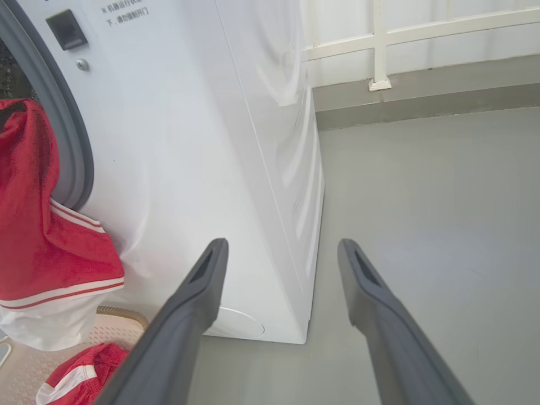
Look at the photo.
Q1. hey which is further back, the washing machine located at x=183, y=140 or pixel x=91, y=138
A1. pixel x=91, y=138

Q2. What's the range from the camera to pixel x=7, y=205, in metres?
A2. 0.28

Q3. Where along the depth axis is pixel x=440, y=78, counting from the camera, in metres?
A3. 0.86

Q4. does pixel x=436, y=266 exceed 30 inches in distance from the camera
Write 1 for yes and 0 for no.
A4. 0

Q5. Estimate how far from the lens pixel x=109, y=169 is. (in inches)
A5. 10

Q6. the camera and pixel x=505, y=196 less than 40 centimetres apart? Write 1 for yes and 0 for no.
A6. 0

